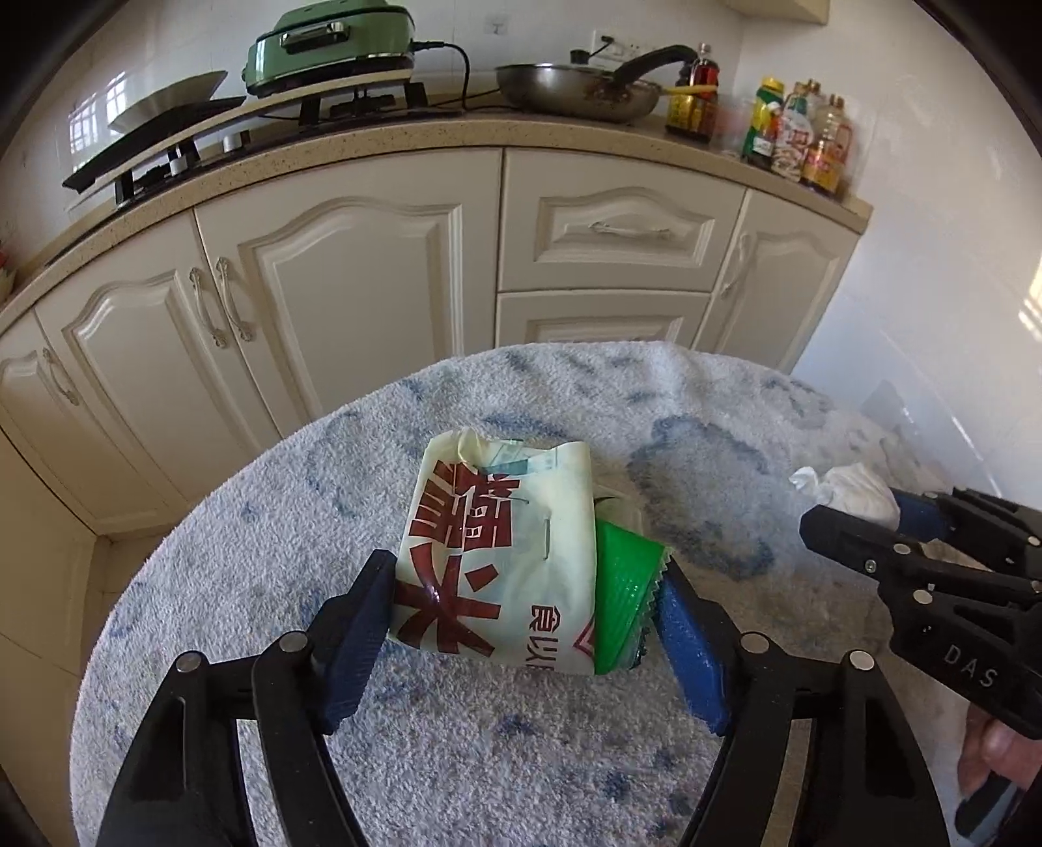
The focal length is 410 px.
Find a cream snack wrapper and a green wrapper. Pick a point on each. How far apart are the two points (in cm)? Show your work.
Cream snack wrapper: pixel (494, 554), depth ≈ 10.3 cm
Green wrapper: pixel (621, 606), depth ≈ 9.2 cm
Difference in the image plane ≈ 3.3 cm
Depth difference = 10.3 - 9.2 = 1.1 cm
Distance = √(difference in the image plane² + depth difference²) = √(3.3² + 1.1²) = 3.5 cm
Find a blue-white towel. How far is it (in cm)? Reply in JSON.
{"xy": [455, 748], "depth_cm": 8.0}
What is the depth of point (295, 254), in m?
0.371
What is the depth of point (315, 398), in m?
0.545
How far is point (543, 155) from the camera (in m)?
0.362
